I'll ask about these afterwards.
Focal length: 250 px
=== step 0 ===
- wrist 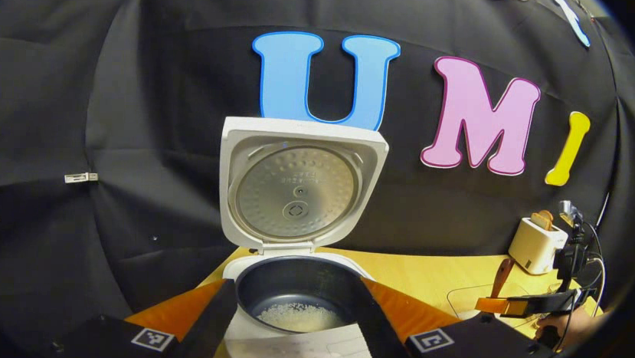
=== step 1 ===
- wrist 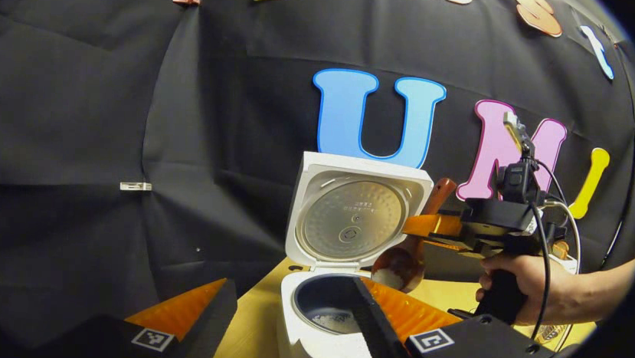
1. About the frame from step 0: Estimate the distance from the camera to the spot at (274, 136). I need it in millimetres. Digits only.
293
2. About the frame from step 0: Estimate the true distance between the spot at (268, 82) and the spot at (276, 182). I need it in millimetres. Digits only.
316
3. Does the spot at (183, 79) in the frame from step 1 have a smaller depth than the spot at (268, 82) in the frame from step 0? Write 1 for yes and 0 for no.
0
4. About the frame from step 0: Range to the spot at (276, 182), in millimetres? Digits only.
354
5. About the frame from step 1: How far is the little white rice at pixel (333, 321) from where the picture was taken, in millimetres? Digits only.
436
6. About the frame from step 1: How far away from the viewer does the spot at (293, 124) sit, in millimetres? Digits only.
640
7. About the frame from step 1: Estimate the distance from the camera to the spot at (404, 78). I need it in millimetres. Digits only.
543
